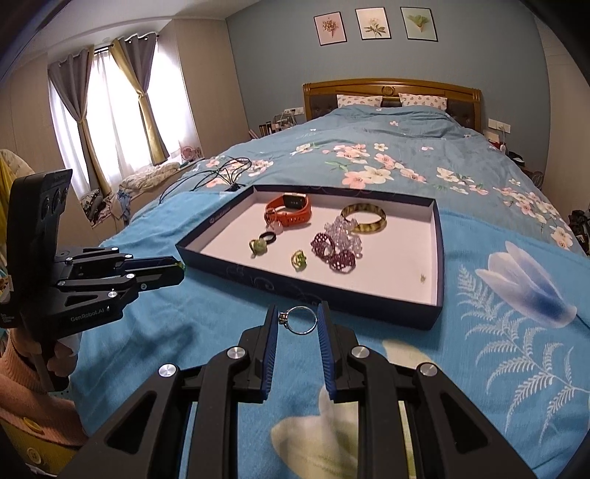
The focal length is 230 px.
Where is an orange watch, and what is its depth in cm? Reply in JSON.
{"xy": [298, 202], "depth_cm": 33.1}
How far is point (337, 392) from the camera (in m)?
0.061
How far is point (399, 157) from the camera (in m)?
0.736
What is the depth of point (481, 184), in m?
0.548
